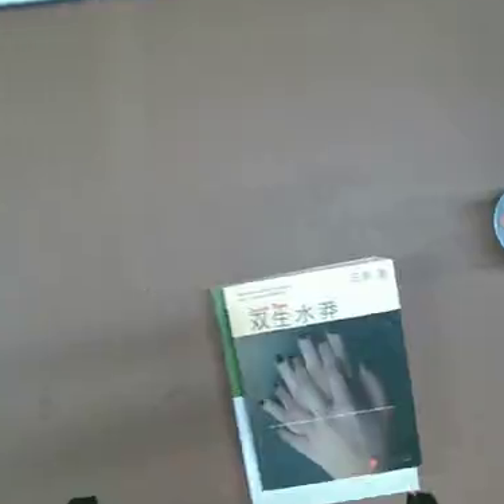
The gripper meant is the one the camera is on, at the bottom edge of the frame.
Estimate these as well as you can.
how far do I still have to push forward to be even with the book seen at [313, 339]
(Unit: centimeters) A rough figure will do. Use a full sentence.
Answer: Moving straight along its axis, the tool tip reaches the level of the book seen at [313, 339] after 36 cm.
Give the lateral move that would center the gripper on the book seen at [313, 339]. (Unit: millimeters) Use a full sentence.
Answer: The left/right gap between the gripper fingers and the book seen at [313, 339] measures 34 mm right.
